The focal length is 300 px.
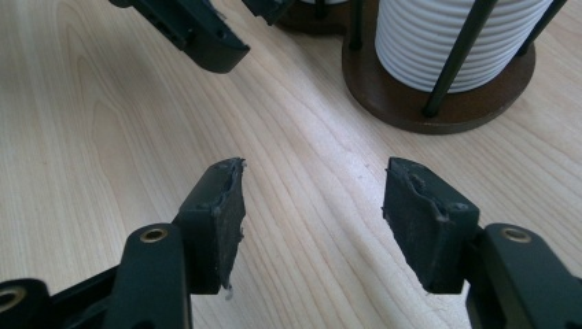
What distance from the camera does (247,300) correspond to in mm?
152

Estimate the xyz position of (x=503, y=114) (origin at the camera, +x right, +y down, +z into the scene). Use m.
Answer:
(0.120, -0.028, 0.167)

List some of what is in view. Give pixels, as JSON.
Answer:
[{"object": "cups", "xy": [450, 39]}]

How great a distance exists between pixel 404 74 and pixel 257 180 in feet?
0.338

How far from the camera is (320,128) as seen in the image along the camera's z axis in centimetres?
18.4

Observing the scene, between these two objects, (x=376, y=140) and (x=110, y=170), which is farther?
(x=110, y=170)

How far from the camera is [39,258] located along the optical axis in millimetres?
183

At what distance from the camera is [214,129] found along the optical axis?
7.79 inches

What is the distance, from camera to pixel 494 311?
0.201 feet

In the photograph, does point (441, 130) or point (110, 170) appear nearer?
point (441, 130)

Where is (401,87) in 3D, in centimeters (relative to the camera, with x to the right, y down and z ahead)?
(6.4, -4.5, 17.2)

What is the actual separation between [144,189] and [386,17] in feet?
0.572

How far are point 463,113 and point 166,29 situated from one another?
0.490 ft

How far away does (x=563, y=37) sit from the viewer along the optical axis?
179 mm

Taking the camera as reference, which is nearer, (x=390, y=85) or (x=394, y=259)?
(x=394, y=259)

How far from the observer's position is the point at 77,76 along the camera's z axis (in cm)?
24.4

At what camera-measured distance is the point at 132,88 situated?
227 millimetres

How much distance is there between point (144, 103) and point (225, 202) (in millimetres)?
179
